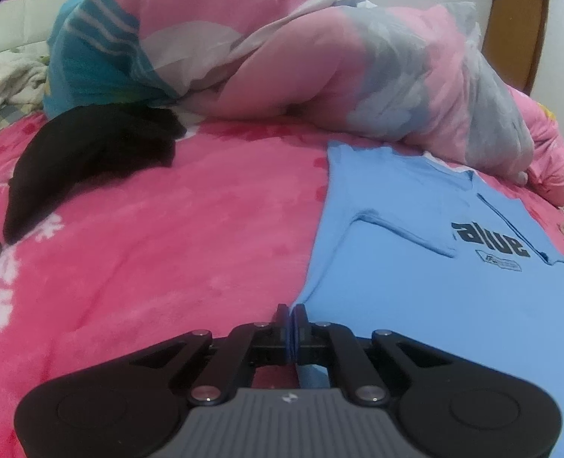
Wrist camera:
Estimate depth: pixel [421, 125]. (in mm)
427 millimeters.
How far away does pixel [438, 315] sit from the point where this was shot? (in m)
0.168 meters.
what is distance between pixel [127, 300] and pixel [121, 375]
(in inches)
3.4 inches.
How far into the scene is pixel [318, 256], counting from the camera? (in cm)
19.1 centimeters.
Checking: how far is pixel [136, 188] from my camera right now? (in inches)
9.1 inches.
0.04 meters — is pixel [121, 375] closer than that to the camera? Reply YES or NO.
NO.
